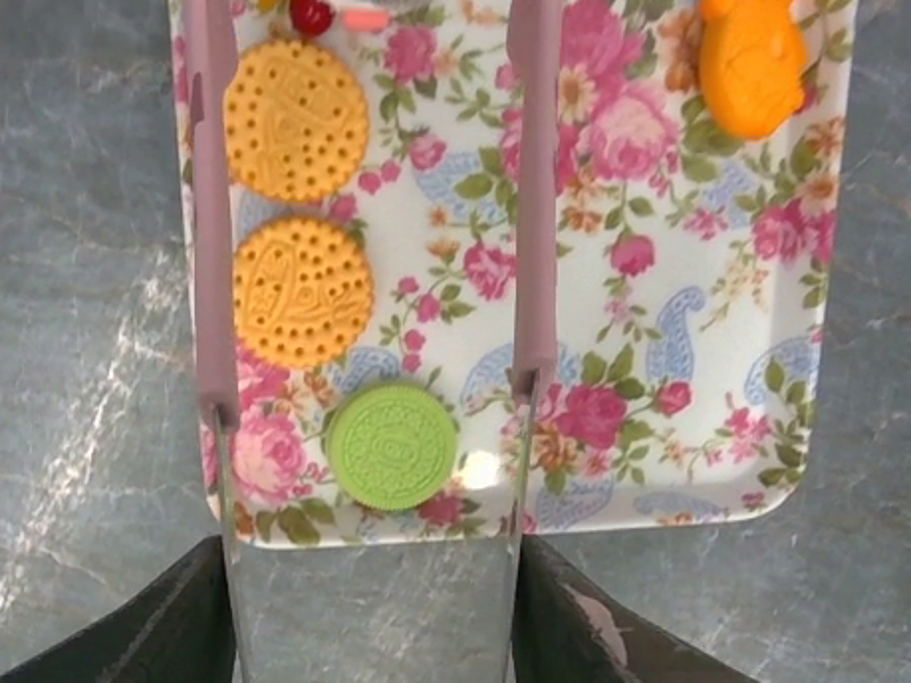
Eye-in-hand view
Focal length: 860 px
Query: Would the orange biscuit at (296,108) have to move leftward in the picture to reach its centre?
Result: No
Query: If the orange biscuit slid sideways at a constant speed, which way, left or right, would get it out of the photo sooner?
Result: Left
